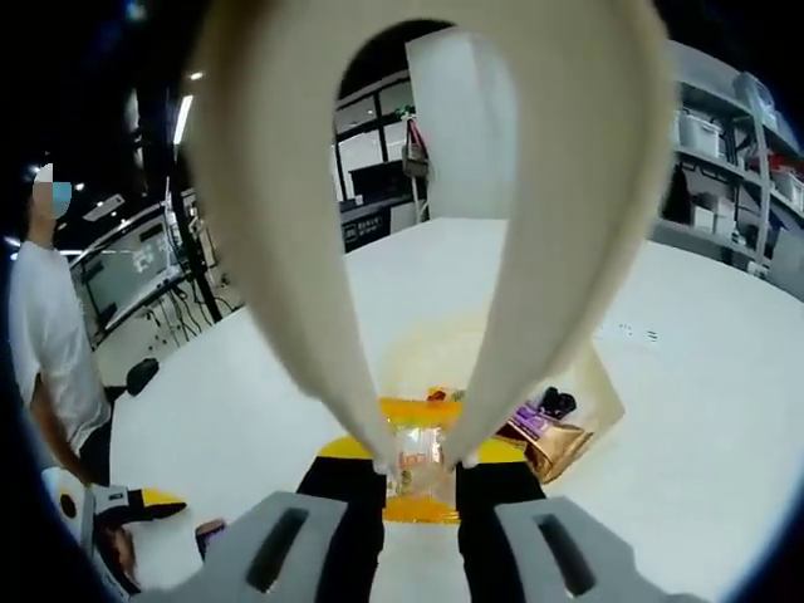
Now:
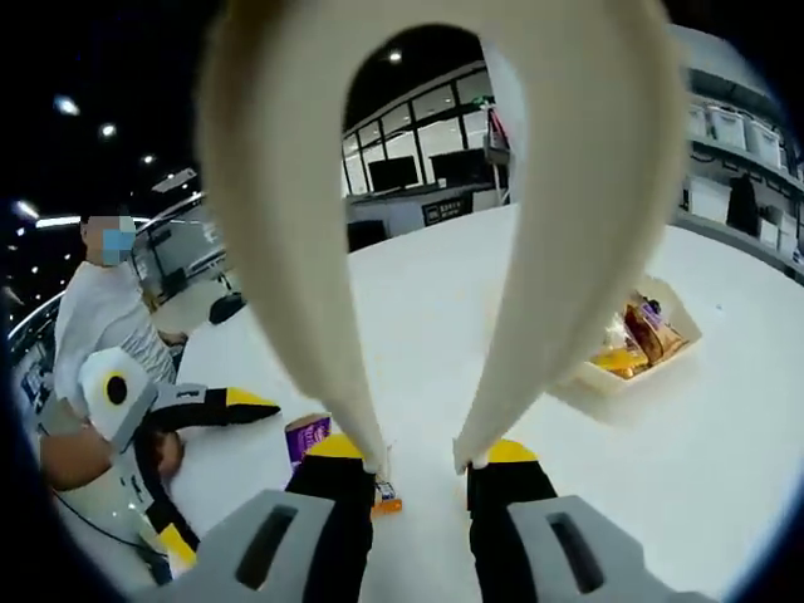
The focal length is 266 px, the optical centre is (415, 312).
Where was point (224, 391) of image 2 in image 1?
[140, 492]
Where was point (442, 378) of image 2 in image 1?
hidden
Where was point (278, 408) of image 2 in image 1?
[184, 504]
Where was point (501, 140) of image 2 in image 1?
[420, 151]
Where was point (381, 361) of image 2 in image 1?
[261, 458]
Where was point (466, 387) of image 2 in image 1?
hidden
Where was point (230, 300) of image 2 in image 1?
[146, 367]
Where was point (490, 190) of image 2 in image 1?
[408, 203]
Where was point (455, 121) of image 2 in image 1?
[376, 133]
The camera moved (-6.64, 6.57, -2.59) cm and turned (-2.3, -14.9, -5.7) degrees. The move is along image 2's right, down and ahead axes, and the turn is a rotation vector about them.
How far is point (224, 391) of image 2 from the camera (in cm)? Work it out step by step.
In image 1: (140, 492)
Lens distortion: too large to triangulate
Depth ≈ 17.4 cm
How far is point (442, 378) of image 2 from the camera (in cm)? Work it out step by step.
In image 1: hidden, so can't triangulate
Depth ≈ 21.1 cm
